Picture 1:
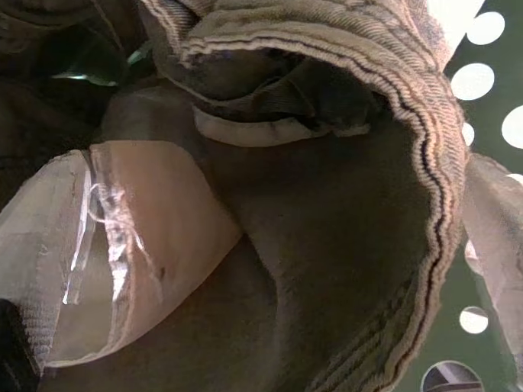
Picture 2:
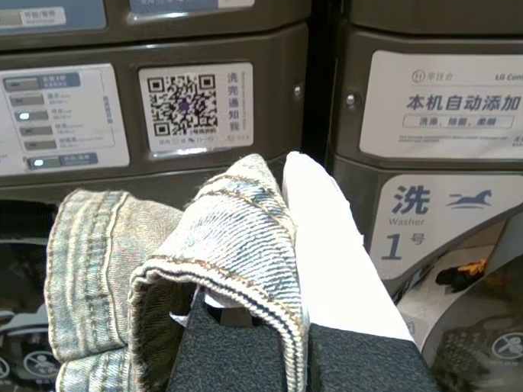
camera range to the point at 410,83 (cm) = 43.2
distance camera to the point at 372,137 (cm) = 47.0
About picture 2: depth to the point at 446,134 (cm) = 46.3
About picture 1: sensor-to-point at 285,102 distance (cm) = 17.7
